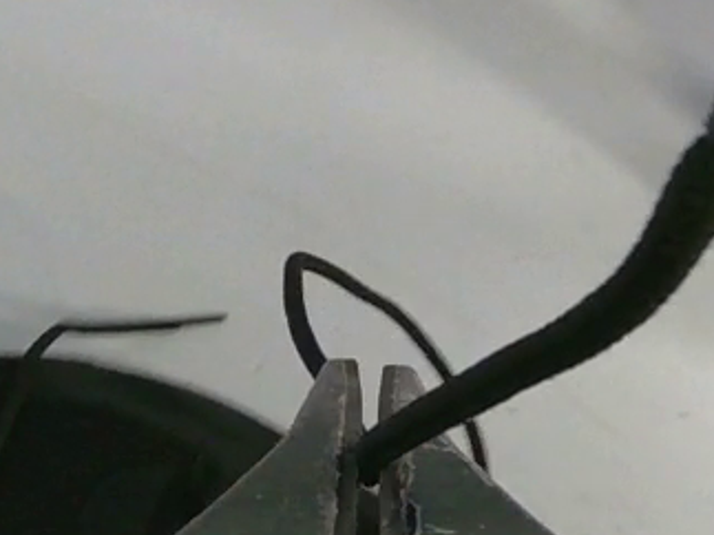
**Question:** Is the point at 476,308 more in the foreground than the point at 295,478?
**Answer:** No.

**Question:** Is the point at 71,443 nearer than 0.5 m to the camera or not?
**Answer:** Yes.

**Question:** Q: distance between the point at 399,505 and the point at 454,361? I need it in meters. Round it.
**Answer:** The distance from the point at 399,505 to the point at 454,361 is 0.30 m.

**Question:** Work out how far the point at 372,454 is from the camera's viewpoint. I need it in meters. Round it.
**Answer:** Measured from the camera, the point at 372,454 is 0.10 m away.

